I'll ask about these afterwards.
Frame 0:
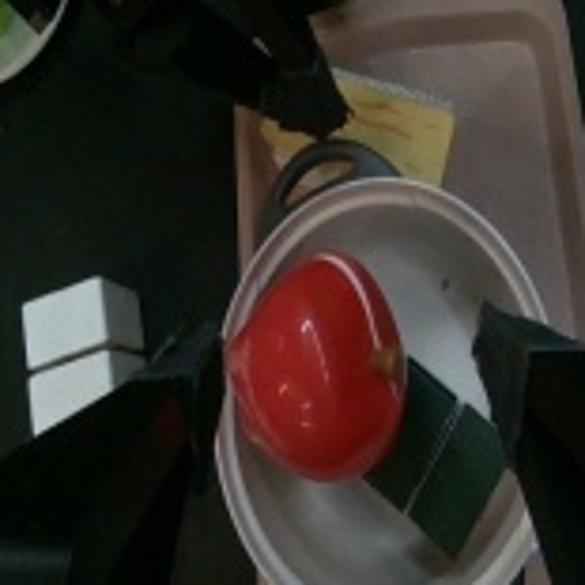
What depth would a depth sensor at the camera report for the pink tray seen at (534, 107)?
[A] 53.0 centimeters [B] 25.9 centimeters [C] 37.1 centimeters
[B] 25.9 centimeters
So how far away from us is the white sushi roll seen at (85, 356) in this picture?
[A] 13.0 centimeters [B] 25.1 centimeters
[B] 25.1 centimeters
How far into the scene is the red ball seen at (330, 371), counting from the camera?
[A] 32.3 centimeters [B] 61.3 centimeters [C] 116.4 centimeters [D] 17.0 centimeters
[D] 17.0 centimeters
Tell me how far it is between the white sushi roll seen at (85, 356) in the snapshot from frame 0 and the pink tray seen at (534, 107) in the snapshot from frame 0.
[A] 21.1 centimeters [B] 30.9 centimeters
[A] 21.1 centimeters
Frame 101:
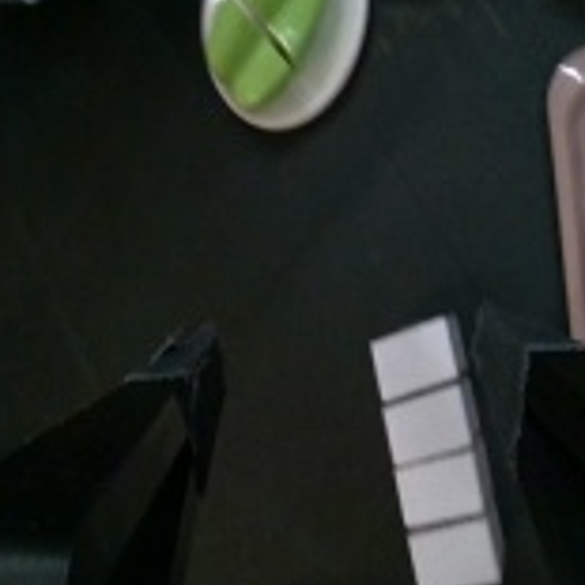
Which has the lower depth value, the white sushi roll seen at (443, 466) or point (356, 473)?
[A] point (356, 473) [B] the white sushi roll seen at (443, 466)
[B] the white sushi roll seen at (443, 466)
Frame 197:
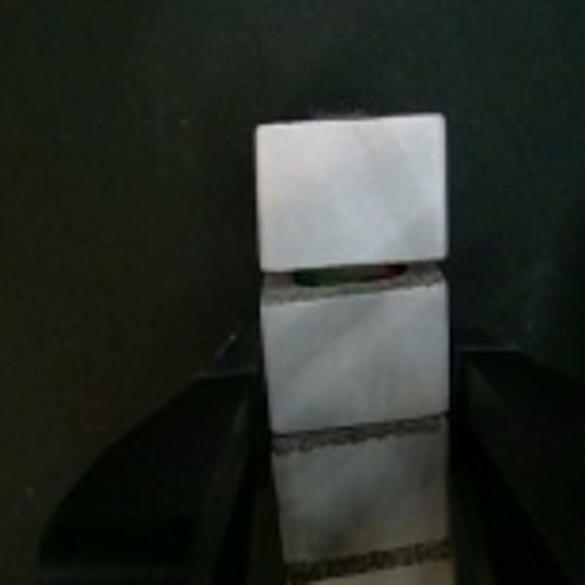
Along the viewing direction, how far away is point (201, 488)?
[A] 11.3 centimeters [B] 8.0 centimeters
[B] 8.0 centimeters
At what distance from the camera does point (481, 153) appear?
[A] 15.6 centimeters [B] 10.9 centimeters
[A] 15.6 centimeters
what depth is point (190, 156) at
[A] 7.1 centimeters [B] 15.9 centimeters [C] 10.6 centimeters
[B] 15.9 centimeters
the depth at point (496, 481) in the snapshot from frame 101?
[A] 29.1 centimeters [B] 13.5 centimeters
[A] 29.1 centimeters
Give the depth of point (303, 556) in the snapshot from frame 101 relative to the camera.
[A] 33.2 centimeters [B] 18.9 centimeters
[A] 33.2 centimeters
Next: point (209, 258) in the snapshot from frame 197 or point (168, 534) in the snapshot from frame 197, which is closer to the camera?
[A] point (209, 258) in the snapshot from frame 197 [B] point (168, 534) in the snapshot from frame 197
[B] point (168, 534) in the snapshot from frame 197
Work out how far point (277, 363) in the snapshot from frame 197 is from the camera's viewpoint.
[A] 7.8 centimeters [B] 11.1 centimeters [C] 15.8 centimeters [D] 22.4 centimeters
[B] 11.1 centimeters
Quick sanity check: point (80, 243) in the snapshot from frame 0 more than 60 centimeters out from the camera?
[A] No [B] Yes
[A] No
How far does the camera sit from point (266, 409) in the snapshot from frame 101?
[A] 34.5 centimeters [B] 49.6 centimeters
[A] 34.5 centimeters
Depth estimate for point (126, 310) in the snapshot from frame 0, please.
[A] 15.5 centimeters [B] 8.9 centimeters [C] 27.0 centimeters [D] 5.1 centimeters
[C] 27.0 centimeters
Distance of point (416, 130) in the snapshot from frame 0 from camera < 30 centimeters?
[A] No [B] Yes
[B] Yes
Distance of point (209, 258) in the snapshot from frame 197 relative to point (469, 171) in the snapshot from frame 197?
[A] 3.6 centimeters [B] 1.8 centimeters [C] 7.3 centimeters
[C] 7.3 centimeters
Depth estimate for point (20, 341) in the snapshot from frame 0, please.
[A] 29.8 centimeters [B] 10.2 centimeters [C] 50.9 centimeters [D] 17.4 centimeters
[A] 29.8 centimeters
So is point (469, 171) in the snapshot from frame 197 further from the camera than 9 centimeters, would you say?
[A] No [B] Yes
[B] Yes
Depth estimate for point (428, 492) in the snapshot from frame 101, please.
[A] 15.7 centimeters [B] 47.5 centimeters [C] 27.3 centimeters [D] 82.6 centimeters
[C] 27.3 centimeters
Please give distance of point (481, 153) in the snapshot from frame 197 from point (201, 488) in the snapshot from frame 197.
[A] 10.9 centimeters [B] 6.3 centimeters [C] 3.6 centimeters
[A] 10.9 centimeters
